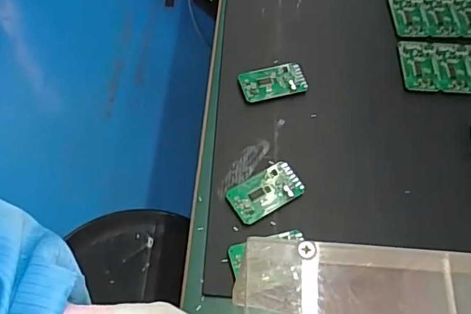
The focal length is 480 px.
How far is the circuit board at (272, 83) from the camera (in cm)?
55.1
